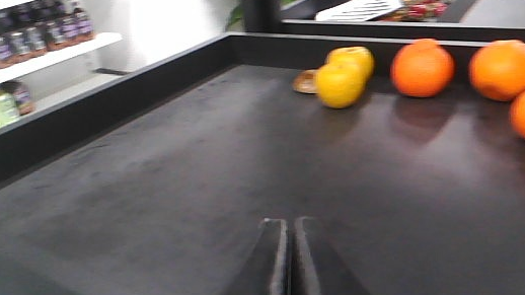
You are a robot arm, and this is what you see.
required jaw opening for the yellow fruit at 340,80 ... 3.3 inches
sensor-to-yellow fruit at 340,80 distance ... 33.0 inches
